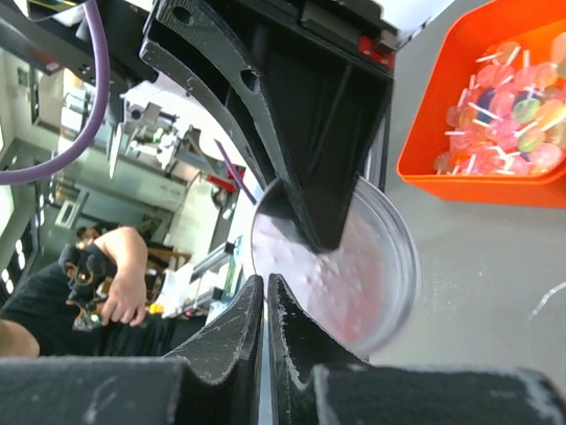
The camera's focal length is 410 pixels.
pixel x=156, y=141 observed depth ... 12 ft
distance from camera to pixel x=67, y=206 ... 16 ft
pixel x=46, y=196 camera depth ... 15 ft
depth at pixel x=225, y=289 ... 3 ft
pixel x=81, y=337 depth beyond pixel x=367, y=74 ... 3 ft
